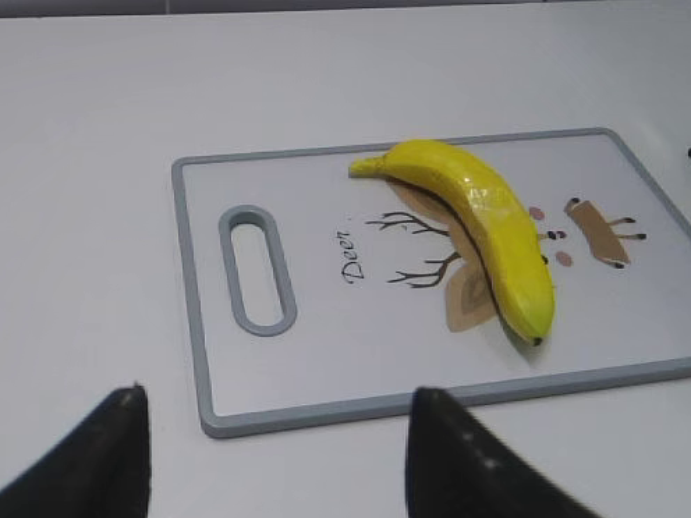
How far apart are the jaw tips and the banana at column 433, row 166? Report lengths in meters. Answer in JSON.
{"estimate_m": 0.391}
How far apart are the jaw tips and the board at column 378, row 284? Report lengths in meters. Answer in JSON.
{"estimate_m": 0.333}
